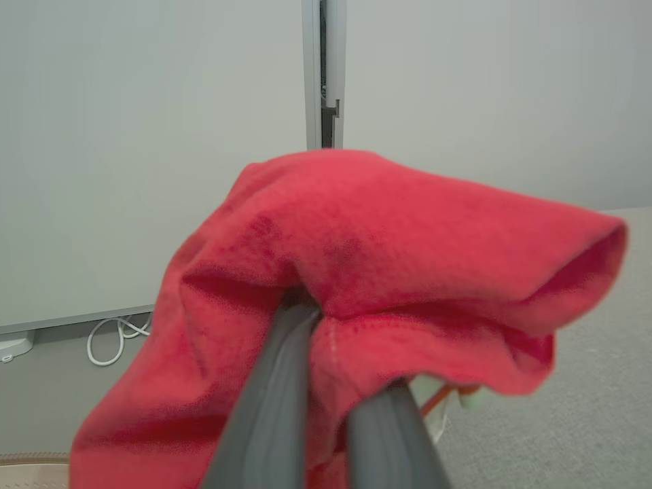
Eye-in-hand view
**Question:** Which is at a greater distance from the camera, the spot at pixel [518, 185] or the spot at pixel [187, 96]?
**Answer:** the spot at pixel [518, 185]

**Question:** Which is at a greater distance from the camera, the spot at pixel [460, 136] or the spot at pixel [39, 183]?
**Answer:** the spot at pixel [460, 136]

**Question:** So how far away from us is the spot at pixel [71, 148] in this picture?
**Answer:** about 0.581 m

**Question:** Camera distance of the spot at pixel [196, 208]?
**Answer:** about 0.686 m

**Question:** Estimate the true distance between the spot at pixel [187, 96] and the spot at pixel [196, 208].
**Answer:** about 0.215 m

